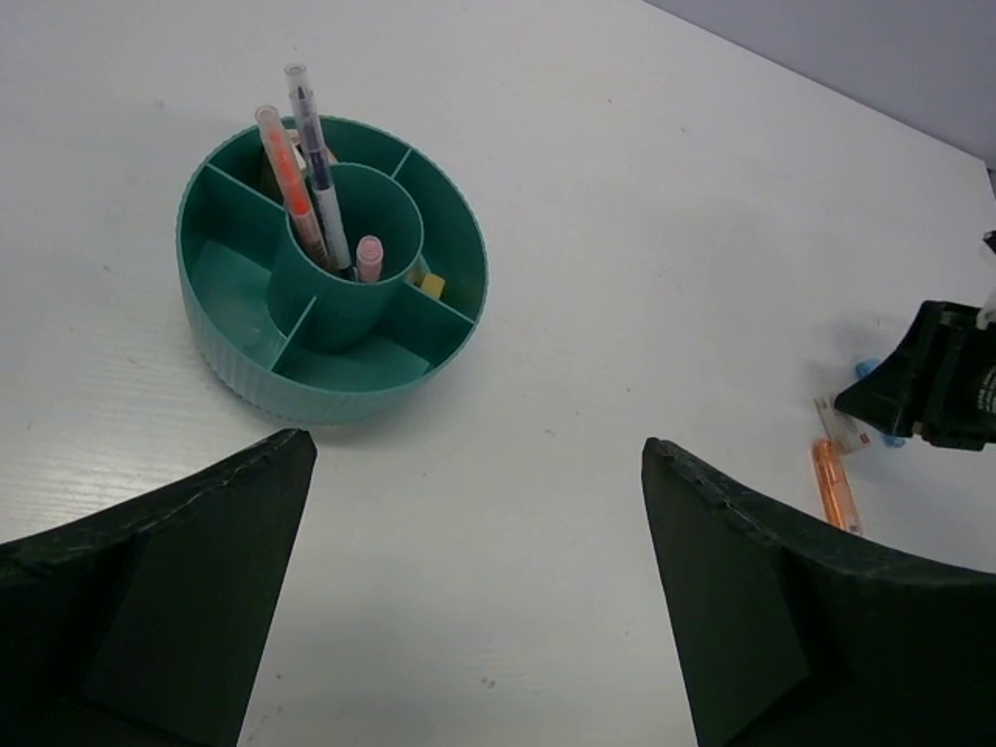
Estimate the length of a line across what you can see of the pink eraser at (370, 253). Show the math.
Actual size ≈ 2.1 cm
Edge pixels: (370, 235), (370, 282)
Size in pixels = 282 - 235 = 47 px
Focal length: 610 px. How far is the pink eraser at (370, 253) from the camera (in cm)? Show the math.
Depth = focal length · actual size / size in pixels = 610 · 2.1 / 47 = 27.3 cm
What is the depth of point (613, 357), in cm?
46.2
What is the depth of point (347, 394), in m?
0.274
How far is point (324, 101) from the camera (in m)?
0.421
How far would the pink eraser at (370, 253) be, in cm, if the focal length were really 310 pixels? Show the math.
Depth = focal length · actual size / size in pixels = 310 · 2.1 / 47 = 13.9 cm
